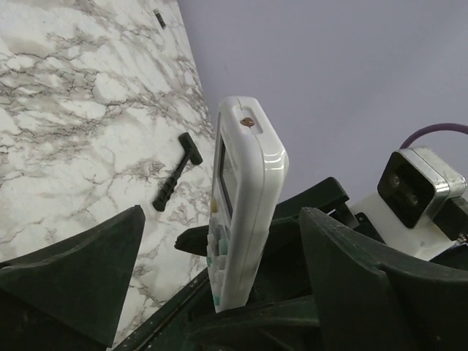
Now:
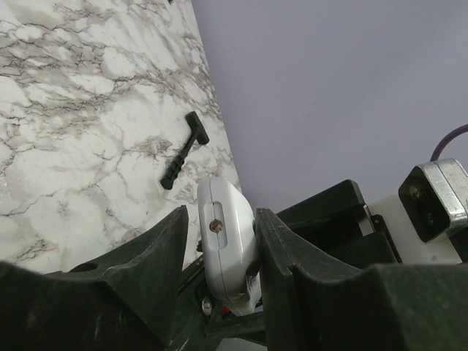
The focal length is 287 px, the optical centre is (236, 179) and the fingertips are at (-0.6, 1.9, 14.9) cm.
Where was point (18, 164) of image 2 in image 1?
[6, 193]
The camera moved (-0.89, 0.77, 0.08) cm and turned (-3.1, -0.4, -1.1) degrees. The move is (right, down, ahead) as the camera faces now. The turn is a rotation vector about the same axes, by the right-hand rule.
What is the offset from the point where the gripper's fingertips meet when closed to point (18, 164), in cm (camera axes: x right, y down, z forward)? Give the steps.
In image 1: (6, 193)
Lens distortion: small, but the parallax is too slight for a reliable depth
Estimated depth ≈ 25.8 cm
Right of the camera ≈ -19.8 cm
Down from the camera ≈ -1.3 cm
Offset = (right, down, depth) - fingertips = (-19.8, -1.3, 25.8) - (-0.6, 1.9, 14.9) = (-19.2, -3.2, 10.9) cm
Would closing now pinch that exact spot? no
